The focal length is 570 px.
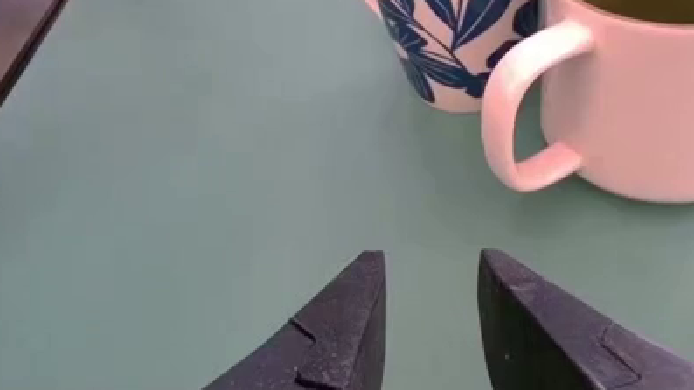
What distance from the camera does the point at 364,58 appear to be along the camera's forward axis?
34.1 cm

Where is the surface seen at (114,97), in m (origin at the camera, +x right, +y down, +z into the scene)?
(-0.149, -0.063, 0.381)

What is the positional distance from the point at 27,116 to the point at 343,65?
0.704ft

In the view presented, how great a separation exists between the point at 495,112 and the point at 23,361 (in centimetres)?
22.3

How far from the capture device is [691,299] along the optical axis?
0.639ft

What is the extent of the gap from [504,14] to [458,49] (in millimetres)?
25

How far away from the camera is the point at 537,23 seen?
261mm

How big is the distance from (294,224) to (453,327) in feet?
0.301

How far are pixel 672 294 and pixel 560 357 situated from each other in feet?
0.522

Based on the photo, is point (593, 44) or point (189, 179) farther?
point (189, 179)

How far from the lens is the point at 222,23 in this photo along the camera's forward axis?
0.411m

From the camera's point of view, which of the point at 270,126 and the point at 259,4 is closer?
the point at 270,126

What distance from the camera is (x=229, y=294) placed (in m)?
0.250

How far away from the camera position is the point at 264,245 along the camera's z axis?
26.3 cm

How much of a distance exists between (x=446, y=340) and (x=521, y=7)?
0.476 ft

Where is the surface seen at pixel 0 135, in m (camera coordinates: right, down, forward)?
(-0.221, -0.038, 0.382)

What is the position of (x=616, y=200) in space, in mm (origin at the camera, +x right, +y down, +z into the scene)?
(113, 2, 231)

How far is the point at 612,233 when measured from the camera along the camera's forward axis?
22.1 cm

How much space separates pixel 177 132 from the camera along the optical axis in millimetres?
337

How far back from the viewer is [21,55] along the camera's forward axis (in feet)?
1.510

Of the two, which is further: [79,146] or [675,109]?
[79,146]

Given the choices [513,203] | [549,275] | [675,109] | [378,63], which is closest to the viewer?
[675,109]

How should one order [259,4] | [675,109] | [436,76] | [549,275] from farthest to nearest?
1. [259,4]
2. [436,76]
3. [549,275]
4. [675,109]
